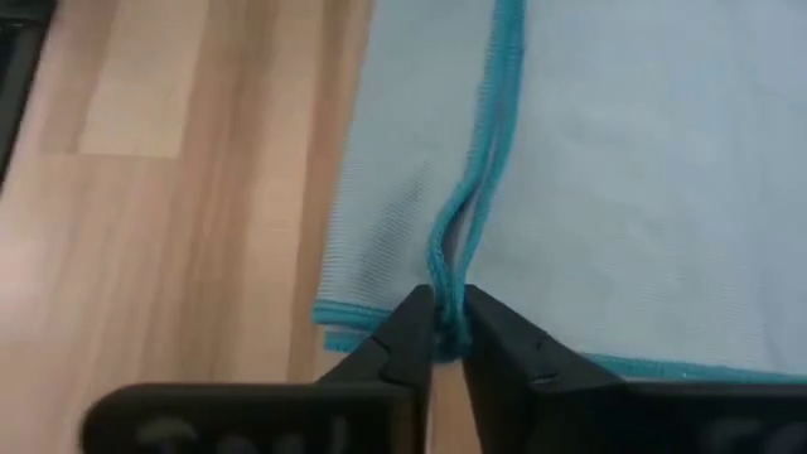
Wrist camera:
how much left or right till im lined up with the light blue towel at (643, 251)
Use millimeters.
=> right by 70 mm
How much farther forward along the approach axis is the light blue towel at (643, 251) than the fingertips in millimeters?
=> 30 mm
